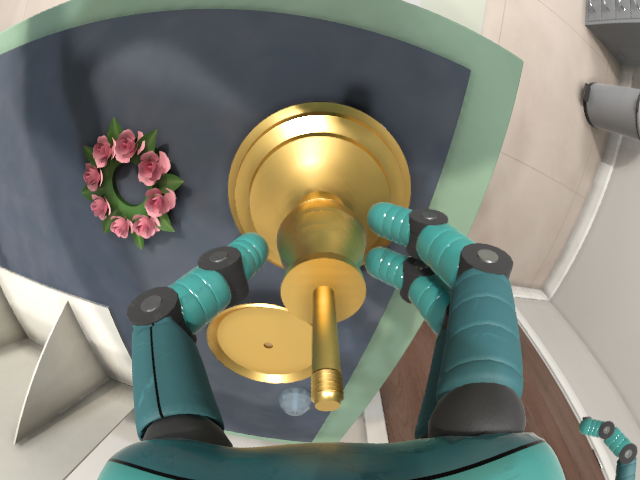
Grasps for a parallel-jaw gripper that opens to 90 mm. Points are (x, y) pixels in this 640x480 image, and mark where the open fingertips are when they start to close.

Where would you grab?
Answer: [[103, 118], [124, 174]]

